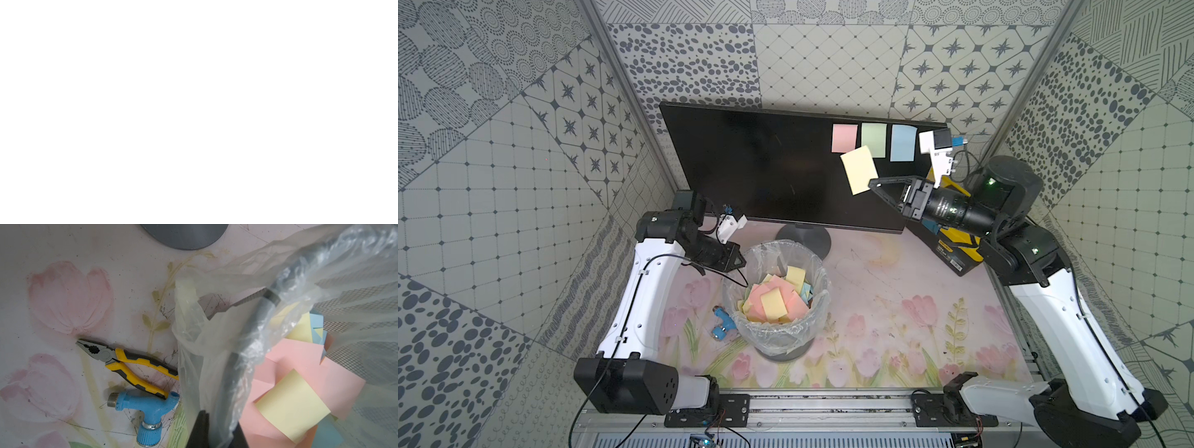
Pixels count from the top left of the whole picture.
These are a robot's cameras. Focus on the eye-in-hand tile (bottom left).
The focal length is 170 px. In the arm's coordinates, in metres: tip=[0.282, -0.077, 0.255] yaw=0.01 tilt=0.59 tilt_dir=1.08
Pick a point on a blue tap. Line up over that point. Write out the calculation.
Blue tap: pixel (146, 409)
Where the gripper would land: (216, 420)
Error right in the image ≈ -0.051 m
Error up in the image ≈ -0.077 m, after correcting for the viewing angle (in raw pixels, the point is above the landing spot)
Image right, in the arm's axes = (cos(yaw), sin(yaw)) = (cos(0.01), sin(0.01)) = (1.000, 0.010)
Image up, in the arm's axes = (-sin(yaw), cos(yaw)) = (-0.010, 1.000)
Move = error right · image right + error up · image up = -0.051 · (1.000, 0.010) + (-0.077) · (-0.010, 1.000) = (-0.050, -0.078) m
New position = tip + move = (0.282, -0.077) + (-0.050, -0.078) = (0.232, -0.155) m
Length of the move = √((-0.050)² + (-0.078)²) = 0.093 m
Lined up to begin with (within 0.02 m)? 0.093 ≥ 0.02, so no
